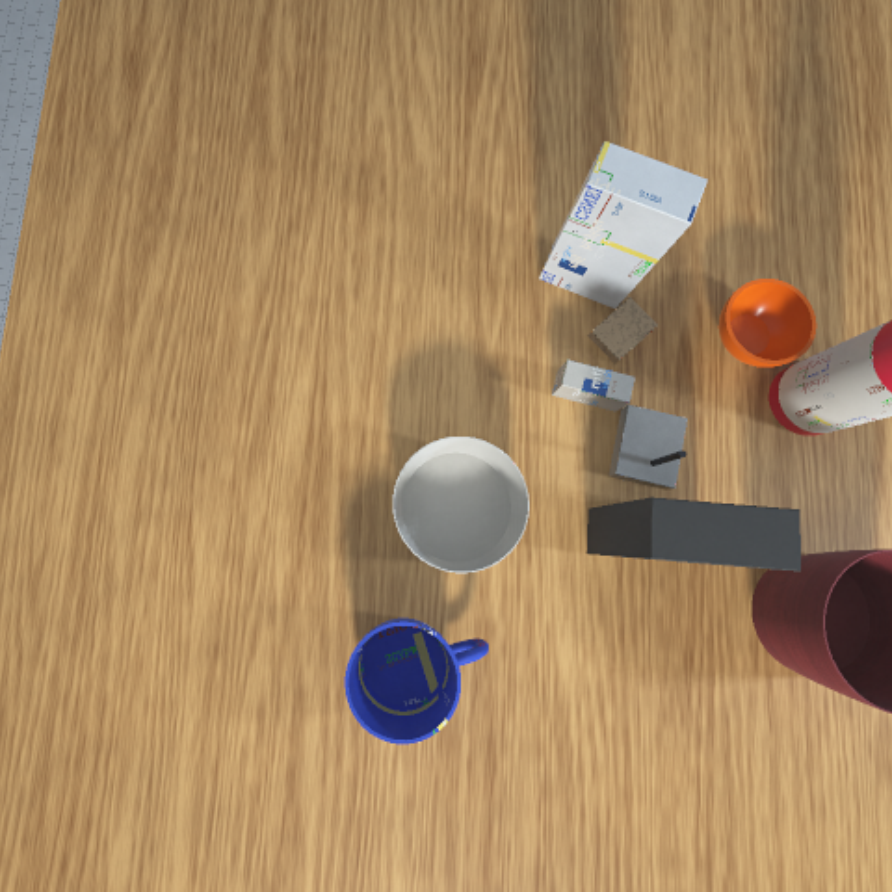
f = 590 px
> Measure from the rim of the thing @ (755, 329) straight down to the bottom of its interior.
0.035 m.
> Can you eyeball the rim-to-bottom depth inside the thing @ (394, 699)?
0.071 m.
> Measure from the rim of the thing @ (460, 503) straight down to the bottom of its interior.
0.047 m.
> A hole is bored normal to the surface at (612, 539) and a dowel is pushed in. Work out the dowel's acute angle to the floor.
0 degrees.
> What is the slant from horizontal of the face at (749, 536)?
0 degrees.
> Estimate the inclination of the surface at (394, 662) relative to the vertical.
90 degrees.
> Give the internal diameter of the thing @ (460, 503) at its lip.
0.110 m.
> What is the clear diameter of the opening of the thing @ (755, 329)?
0.073 m.
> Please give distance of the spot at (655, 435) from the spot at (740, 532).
0.152 m.
